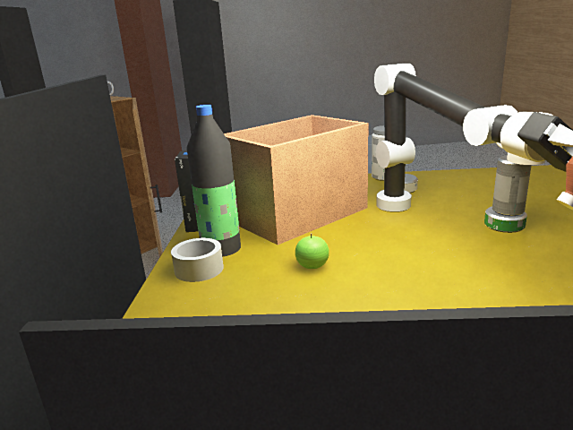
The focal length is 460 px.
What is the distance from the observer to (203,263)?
88.1 cm

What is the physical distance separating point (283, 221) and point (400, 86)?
40.1 centimetres

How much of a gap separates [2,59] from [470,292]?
2614 millimetres

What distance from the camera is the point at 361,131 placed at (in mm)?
1102

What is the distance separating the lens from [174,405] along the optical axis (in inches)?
22.23

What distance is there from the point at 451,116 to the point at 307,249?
15.27 inches

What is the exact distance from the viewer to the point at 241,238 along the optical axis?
106.3 cm

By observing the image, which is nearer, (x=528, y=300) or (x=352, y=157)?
(x=528, y=300)

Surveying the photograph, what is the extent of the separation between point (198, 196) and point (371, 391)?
0.54 meters

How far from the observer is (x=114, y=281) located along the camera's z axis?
54.64 inches

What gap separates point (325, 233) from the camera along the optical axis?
1.06 metres

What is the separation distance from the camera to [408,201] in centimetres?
115.3

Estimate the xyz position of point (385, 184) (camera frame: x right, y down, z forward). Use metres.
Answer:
(0.250, -0.076, 1.162)

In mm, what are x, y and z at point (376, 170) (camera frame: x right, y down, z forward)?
(270, -133, 1382)

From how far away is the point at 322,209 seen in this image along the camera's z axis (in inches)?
42.72

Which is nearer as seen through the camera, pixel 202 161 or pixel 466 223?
pixel 202 161

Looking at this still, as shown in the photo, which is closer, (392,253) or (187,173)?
(392,253)
